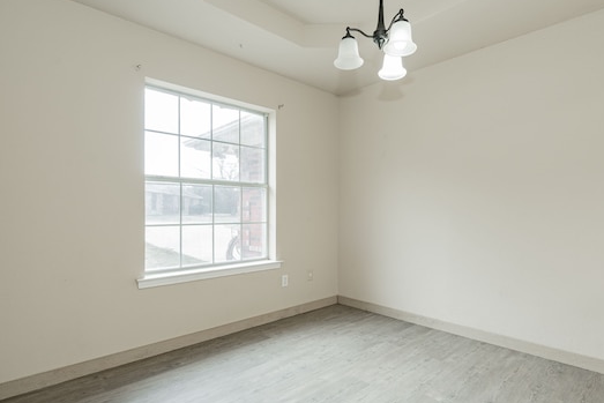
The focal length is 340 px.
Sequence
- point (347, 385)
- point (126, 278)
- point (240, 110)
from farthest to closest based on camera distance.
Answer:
point (240, 110) → point (126, 278) → point (347, 385)

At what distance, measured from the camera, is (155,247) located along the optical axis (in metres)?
3.04

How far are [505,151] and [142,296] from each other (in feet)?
11.1

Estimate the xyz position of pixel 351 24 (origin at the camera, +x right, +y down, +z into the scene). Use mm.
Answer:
(465, -1616, 3148)

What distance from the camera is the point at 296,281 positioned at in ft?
13.1

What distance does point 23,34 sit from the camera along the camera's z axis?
2.43 m

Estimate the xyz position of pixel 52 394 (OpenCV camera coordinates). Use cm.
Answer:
(-164, 128, 233)

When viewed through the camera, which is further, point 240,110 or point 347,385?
point 240,110

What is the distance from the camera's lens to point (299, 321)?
3717 mm

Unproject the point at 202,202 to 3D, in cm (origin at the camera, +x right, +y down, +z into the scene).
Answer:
(-94, 2, 333)

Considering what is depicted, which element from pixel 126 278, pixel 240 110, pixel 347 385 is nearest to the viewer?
pixel 347 385

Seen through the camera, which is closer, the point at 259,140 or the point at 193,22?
the point at 193,22

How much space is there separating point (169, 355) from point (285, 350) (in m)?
0.98

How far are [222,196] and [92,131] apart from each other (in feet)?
4.00

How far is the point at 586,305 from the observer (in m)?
2.50

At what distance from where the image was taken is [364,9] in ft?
9.58

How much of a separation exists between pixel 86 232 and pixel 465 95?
3497mm

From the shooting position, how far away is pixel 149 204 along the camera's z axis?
3026 mm

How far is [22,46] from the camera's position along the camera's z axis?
2419 mm

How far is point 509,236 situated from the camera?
115 inches

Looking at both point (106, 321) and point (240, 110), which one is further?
point (240, 110)

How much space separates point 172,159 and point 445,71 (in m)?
2.79

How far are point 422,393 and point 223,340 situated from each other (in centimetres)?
184
